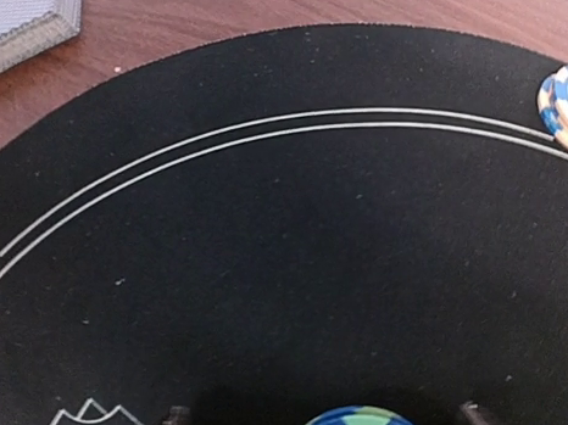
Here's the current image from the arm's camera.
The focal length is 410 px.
Of point (468, 363) and point (332, 112), the one sitting further away is point (332, 112).
Out of point (234, 123) and point (54, 389), closest to the camera is point (54, 389).
The estimated depth of point (171, 404) from the camera is 0.101 m.
Point (469, 302) lies at roughly 0.105 m from the camera.
Measured from the camera, point (302, 305) is 0.109 m away.
Point (54, 389) and point (468, 363) sit about 0.119 m from each other.
